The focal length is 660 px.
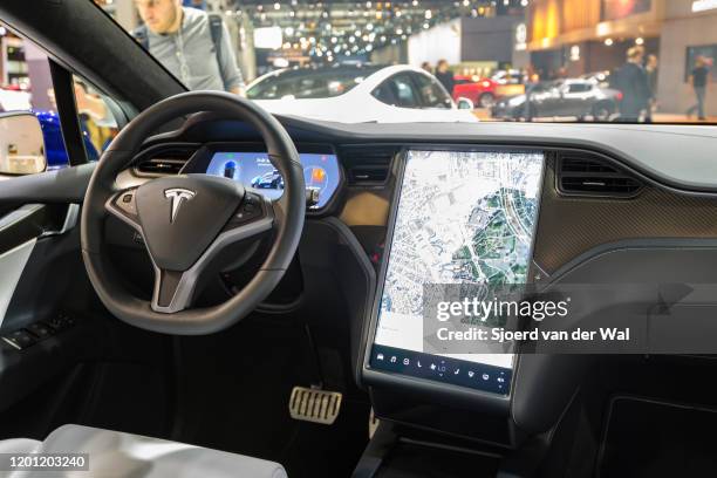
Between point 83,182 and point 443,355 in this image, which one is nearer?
point 443,355

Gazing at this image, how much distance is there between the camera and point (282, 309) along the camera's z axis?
1888 millimetres

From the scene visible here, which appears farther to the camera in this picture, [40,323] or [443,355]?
[40,323]

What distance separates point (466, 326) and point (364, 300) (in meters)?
0.27

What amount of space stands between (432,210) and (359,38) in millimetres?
5461

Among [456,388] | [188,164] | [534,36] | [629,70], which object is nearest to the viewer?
[456,388]

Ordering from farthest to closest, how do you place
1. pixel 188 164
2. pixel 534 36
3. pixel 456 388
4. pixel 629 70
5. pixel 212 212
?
pixel 534 36
pixel 629 70
pixel 188 164
pixel 456 388
pixel 212 212

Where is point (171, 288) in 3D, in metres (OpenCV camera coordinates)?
(-0.35, 0.09, 1.22)

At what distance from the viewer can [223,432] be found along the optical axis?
87.8 inches

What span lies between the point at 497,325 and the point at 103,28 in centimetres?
130

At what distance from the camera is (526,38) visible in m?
6.18

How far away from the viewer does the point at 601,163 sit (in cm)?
147

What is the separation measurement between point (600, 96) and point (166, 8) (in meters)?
3.46

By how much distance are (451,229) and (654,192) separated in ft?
1.46

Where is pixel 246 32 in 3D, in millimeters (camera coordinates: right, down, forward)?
(-865, -1599, 5082)

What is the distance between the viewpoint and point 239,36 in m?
4.27

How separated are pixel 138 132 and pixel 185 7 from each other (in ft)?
5.08

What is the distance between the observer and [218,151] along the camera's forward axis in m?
1.83

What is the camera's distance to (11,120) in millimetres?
2084

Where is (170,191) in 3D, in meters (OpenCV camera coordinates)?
(-0.36, -0.09, 1.26)

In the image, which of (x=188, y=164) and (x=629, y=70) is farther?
(x=629, y=70)

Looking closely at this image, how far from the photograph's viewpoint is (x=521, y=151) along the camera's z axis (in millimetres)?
1524

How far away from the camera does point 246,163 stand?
1.76 m
